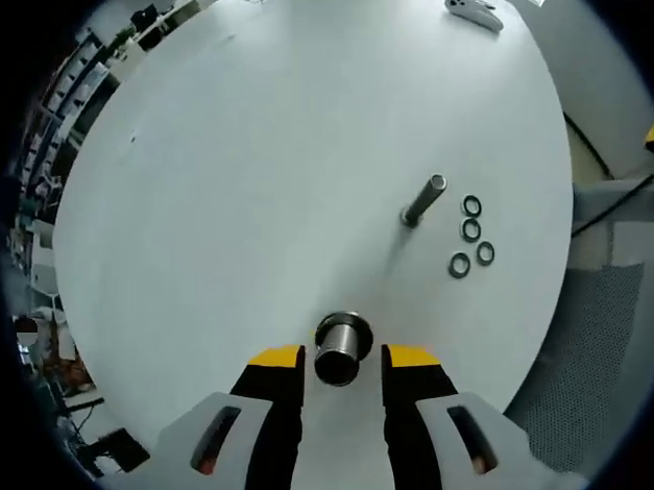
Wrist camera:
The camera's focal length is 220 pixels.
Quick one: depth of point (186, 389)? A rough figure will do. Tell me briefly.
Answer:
Point (186, 389) lies at roughly 6 inches from the camera.
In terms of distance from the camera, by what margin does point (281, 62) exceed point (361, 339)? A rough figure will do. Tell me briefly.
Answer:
Along the optical axis, point (281, 62) is offset behind point (361, 339) by 3 inches.
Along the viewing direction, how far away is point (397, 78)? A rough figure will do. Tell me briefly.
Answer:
The depth of point (397, 78) is 7 inches.
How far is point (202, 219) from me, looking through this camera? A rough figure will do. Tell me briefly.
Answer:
The distance from the camera to point (202, 219) is 7 inches.
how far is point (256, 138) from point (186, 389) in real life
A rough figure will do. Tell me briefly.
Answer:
Point (186, 389) and point (256, 138) are 10 inches apart.
